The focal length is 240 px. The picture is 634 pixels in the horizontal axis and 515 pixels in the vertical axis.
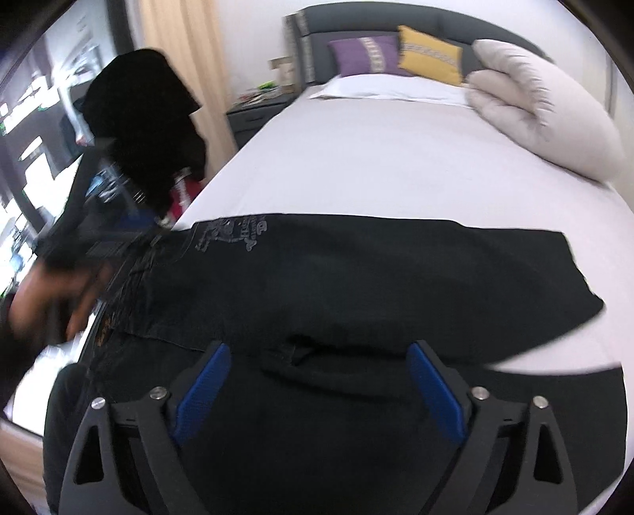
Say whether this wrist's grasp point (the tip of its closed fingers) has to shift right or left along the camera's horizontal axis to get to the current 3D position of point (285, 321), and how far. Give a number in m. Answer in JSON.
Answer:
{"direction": "left", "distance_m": 0.031}

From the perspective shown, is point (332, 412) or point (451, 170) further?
point (451, 170)

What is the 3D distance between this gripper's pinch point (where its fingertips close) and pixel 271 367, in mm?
83

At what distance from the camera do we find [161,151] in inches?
36.92

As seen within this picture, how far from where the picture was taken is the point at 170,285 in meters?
0.260

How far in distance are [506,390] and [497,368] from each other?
0.079 ft

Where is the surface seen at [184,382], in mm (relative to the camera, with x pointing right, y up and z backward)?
(-51, -40, -76)

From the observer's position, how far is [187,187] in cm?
116.9

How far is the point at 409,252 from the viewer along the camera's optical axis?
0.259 metres

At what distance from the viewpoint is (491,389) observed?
0.153 metres

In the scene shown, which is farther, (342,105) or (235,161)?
(342,105)

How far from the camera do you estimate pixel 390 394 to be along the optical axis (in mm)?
167

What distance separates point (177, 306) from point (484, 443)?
11.19 inches

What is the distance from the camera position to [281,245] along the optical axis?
0.992 feet

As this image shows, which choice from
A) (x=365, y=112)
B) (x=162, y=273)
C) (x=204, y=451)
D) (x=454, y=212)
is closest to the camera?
(x=204, y=451)

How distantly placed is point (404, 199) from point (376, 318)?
27.2 centimetres

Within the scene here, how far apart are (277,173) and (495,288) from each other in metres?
0.464

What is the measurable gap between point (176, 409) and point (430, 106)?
1.284 metres

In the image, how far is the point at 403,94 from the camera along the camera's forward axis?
0.979 meters

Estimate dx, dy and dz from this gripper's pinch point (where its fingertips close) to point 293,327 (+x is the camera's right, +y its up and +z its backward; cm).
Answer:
(-2.3, -0.9, -8.1)

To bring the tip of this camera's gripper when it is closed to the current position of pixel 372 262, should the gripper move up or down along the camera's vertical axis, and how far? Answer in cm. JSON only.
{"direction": "up", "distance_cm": 5.0}

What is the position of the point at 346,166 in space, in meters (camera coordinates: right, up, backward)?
(0.059, 0.233, -0.486)

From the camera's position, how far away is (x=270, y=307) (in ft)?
0.756

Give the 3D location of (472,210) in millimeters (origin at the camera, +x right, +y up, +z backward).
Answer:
(273, 115, -360)

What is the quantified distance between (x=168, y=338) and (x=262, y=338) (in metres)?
0.109

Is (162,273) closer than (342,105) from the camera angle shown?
Yes

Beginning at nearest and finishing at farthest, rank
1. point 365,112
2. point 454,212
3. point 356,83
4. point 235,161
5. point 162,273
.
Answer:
point 162,273, point 454,212, point 235,161, point 365,112, point 356,83
